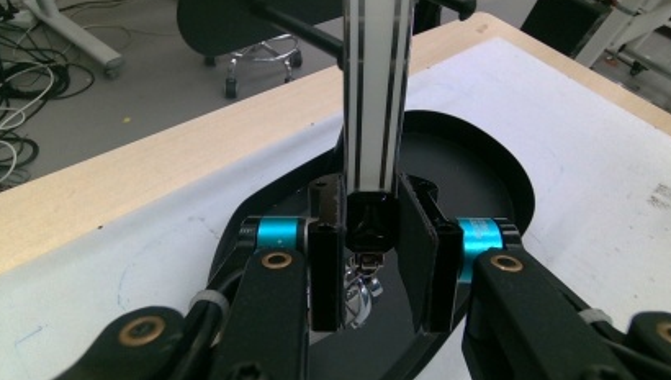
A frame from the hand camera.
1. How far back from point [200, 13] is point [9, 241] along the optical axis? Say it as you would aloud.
Fourteen centimetres
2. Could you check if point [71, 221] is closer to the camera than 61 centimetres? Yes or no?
Yes
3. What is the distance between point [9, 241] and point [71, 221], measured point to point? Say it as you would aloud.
Four centimetres
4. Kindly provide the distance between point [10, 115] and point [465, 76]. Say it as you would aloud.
One hundred thirty-nine centimetres
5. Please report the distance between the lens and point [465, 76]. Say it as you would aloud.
Forty-six centimetres
